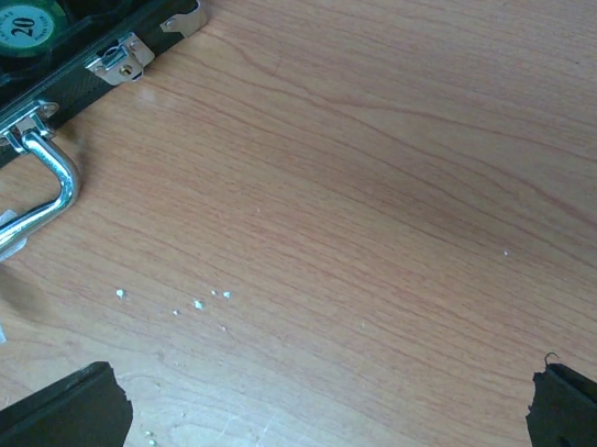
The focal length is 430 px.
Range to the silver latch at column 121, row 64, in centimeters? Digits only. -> 19.6
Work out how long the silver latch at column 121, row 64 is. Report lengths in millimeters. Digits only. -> 27
